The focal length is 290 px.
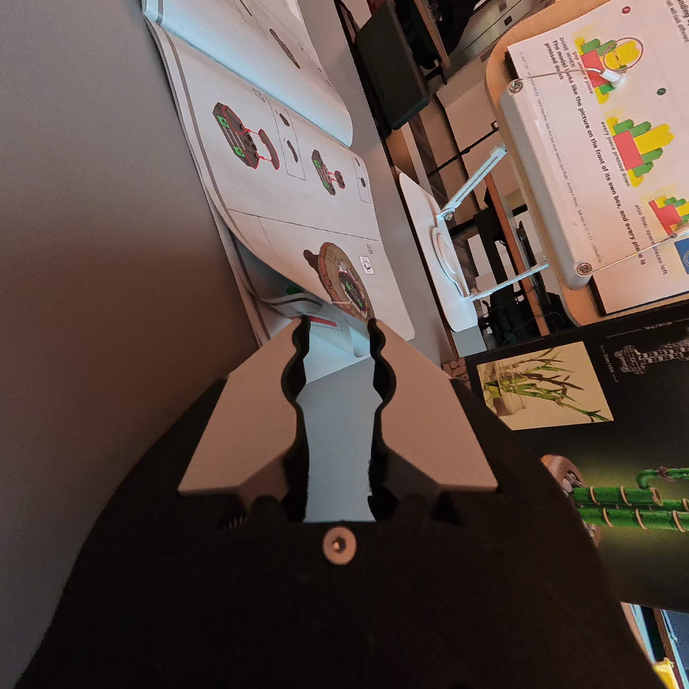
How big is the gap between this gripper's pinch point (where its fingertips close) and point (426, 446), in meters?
0.092

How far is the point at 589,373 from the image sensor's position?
9.05 inches

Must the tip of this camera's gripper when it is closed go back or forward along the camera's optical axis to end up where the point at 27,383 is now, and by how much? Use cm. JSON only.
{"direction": "back", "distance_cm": 7.6}

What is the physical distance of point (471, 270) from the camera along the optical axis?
13.575ft

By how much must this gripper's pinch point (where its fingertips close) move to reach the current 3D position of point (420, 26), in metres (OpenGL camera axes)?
(0.449, 1.873, -1.559)

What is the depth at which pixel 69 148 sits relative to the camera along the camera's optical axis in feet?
0.329

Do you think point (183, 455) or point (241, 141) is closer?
point (183, 455)

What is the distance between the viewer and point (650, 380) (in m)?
0.207

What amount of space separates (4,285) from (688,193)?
0.450m

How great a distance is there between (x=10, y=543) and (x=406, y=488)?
0.309 feet

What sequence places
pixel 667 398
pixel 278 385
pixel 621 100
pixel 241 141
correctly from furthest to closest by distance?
1. pixel 621 100
2. pixel 667 398
3. pixel 241 141
4. pixel 278 385

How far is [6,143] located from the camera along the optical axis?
8.8 cm

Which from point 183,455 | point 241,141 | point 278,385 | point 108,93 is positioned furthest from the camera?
point 241,141

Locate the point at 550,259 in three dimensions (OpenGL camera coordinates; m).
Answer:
(0.209, 0.086, -0.293)

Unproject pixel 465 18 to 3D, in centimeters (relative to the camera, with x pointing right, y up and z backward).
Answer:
(96.0, 258.1, -229.1)

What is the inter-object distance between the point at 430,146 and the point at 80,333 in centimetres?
538.7

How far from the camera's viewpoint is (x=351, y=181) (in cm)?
25.6

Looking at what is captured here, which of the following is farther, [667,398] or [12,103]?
[667,398]

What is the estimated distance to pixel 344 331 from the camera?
153mm

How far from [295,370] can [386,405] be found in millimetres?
34

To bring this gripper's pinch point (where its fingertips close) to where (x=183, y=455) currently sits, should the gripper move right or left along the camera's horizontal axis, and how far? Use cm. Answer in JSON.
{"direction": "left", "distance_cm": 3.7}

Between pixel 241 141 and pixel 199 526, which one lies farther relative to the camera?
pixel 241 141

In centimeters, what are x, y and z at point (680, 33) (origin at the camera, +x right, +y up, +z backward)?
(29.9, 27.7, -25.7)

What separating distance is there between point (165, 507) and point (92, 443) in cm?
4.4

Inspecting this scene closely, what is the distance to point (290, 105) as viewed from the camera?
21.3 centimetres

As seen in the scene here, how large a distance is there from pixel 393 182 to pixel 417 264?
0.110 meters

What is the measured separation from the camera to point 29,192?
89mm
